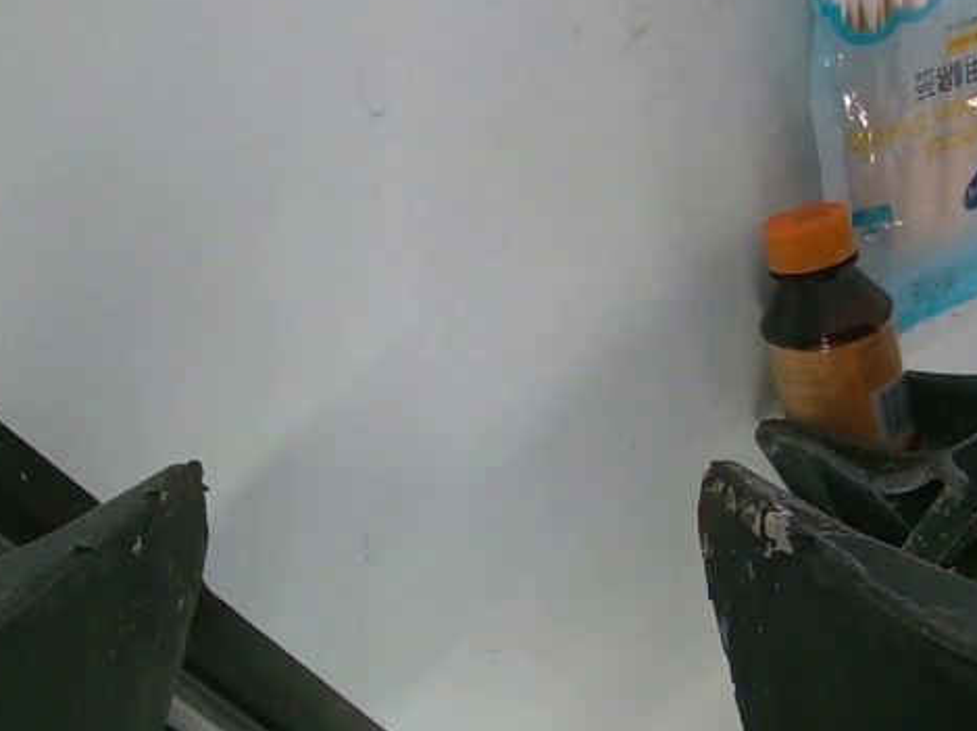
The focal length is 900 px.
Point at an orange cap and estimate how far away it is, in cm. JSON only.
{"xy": [811, 242], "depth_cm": 30.0}
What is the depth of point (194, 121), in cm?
27.3
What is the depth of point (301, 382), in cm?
30.1
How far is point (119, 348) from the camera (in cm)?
28.4
